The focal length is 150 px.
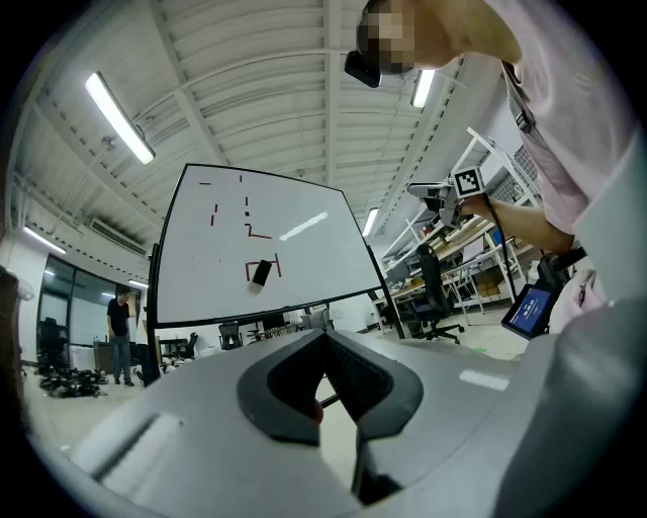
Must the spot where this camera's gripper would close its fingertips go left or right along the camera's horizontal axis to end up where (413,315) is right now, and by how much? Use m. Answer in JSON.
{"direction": "right", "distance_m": 1.022}

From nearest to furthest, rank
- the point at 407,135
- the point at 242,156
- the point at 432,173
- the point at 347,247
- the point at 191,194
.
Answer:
the point at 191,194
the point at 347,247
the point at 242,156
the point at 407,135
the point at 432,173

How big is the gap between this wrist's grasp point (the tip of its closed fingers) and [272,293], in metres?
0.57

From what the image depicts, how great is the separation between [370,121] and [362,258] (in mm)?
2157

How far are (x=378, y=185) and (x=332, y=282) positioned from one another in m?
3.15

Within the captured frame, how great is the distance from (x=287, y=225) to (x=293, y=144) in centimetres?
174.6

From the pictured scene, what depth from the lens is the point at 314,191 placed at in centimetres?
110.5

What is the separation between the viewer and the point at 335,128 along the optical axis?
1.64 meters

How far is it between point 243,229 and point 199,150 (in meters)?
1.90

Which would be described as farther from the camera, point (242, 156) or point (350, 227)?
point (242, 156)

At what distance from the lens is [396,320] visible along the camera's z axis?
3.096ft

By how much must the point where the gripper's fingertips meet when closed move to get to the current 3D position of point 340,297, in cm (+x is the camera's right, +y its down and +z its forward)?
(8.0, 16.2, 67.7)

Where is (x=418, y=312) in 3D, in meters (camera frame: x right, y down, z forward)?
(1.094, 0.636, 1.548)

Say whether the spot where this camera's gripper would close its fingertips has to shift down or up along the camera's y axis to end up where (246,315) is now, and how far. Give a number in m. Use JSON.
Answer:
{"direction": "down", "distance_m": 0.169}

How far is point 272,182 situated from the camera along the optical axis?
92.3 centimetres

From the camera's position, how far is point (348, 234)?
3.497 ft

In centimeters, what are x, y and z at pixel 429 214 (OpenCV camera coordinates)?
(210.1, -84.4, 263.0)

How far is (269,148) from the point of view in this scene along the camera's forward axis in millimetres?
1780

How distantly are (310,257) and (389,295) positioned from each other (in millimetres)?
612

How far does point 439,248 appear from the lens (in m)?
2.27

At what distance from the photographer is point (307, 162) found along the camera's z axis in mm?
2184

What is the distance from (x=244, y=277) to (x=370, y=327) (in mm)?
4117

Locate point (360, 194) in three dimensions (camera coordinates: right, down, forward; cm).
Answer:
(83.8, -142.5, 327.6)

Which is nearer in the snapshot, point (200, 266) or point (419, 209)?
point (200, 266)

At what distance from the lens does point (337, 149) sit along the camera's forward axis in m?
2.09

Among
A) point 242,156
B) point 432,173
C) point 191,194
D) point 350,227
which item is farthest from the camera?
point 432,173

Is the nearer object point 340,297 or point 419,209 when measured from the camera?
point 340,297
